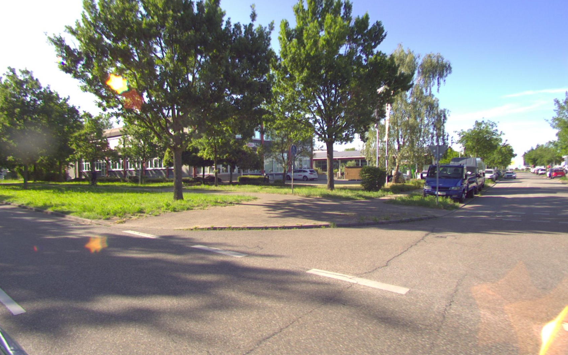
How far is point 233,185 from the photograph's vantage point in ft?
101

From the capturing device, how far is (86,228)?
9.87 meters

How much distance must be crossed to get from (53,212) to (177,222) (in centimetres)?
664

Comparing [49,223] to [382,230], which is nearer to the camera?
[382,230]

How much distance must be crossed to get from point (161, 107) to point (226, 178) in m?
25.2

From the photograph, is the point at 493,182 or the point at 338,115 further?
the point at 493,182

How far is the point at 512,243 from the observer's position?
24.5 ft

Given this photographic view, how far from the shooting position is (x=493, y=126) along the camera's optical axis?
1463 inches

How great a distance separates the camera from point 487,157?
149 ft

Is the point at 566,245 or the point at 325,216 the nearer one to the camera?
the point at 566,245

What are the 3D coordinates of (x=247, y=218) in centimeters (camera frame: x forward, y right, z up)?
(1124, -124, -133)

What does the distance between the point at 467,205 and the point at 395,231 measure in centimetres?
1020

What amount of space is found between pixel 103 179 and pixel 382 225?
158ft

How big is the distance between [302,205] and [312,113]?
297 inches

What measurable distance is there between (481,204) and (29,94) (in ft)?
118

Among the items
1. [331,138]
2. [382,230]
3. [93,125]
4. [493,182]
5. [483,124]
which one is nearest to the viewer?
[382,230]

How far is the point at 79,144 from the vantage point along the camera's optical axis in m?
42.5

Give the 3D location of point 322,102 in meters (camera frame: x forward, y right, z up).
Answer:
(18.70, 2.13, 4.07)

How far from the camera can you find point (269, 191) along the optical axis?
23.4 m

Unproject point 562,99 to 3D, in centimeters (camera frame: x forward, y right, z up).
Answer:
(3865, 3084, 845)

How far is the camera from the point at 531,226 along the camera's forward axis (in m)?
9.69

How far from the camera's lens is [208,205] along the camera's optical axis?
14827 millimetres

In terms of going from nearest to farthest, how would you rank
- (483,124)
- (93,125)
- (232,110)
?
(232,110) < (483,124) < (93,125)
